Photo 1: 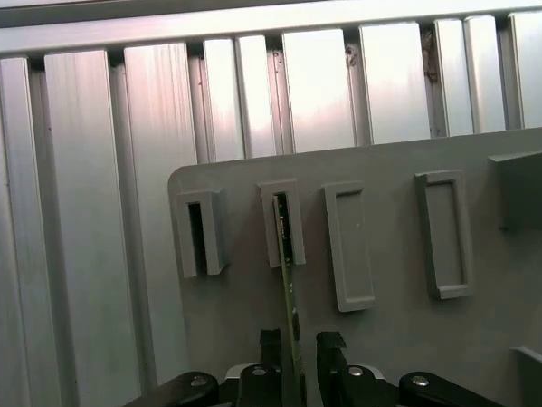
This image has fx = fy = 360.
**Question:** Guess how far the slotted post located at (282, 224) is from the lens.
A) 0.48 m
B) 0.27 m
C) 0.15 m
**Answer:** C

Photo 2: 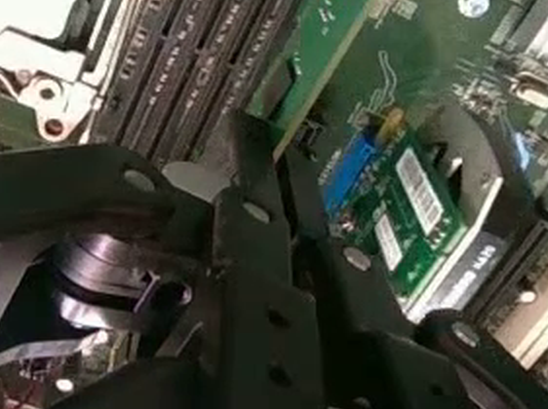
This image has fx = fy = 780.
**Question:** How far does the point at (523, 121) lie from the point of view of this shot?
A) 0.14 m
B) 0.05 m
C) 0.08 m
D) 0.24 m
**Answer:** D

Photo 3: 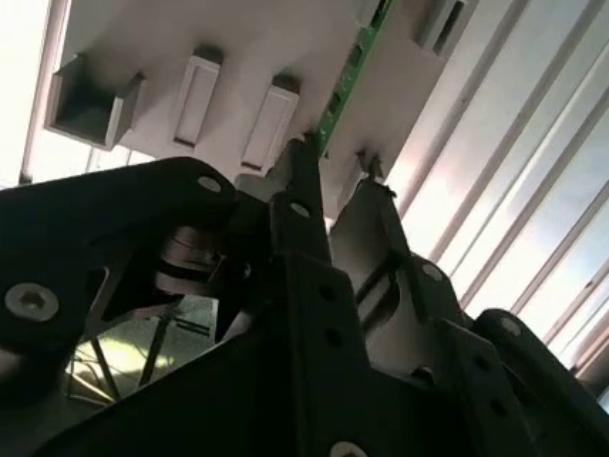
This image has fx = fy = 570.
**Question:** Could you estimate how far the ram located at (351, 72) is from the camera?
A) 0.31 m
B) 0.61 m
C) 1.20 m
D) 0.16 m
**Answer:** A

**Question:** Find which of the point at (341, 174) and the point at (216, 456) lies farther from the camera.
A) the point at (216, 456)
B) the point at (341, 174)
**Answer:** B

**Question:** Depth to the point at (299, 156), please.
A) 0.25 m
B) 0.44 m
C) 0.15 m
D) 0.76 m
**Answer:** C

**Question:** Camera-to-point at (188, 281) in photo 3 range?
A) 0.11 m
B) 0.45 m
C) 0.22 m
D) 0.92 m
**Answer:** A

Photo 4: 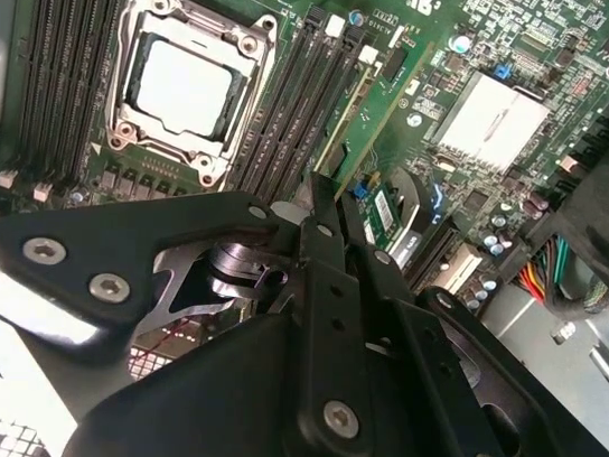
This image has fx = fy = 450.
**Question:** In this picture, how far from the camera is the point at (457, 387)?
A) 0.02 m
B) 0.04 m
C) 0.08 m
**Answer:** C

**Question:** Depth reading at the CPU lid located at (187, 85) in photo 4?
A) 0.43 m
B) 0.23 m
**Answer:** B

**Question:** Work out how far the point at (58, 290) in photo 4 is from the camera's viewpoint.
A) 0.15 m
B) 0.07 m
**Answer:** B

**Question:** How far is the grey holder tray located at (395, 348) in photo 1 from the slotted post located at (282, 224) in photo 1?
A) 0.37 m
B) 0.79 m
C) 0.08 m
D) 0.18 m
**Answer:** C

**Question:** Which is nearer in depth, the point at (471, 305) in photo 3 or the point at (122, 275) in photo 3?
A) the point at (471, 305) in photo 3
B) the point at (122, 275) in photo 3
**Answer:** B

